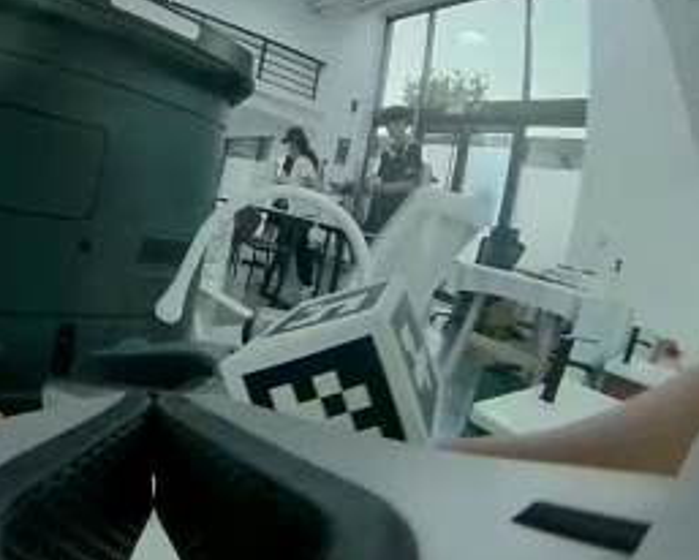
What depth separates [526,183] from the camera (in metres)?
5.148

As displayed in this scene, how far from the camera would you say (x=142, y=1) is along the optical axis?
34.8 cm

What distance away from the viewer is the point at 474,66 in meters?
5.504

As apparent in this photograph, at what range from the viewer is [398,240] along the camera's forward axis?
0.782 m

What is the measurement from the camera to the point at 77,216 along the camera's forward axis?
0.415m

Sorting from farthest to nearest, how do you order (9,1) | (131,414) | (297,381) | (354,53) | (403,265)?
1. (354,53)
2. (403,265)
3. (9,1)
4. (297,381)
5. (131,414)

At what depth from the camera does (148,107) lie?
0.459 metres

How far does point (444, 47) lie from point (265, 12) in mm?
2720

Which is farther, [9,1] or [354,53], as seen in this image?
[354,53]

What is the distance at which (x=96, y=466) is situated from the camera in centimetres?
7.8

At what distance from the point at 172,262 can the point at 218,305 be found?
295mm

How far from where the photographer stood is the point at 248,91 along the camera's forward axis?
597 millimetres

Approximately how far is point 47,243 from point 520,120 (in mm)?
5687

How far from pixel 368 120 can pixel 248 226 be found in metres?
3.446

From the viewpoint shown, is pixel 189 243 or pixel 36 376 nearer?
pixel 36 376

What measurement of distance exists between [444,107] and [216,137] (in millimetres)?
5834

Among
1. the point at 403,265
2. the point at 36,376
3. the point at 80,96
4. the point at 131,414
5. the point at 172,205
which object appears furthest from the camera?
the point at 403,265

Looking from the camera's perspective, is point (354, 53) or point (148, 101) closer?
point (148, 101)

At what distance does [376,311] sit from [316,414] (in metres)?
0.044

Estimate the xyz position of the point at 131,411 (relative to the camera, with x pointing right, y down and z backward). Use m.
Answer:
(-0.050, 0.035, -0.092)

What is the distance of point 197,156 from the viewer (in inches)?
22.13

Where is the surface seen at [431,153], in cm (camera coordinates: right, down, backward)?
(119.6, -169.6, -594.7)

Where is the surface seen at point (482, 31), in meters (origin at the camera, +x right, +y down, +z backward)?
(2.060, -3.187, -5.373)
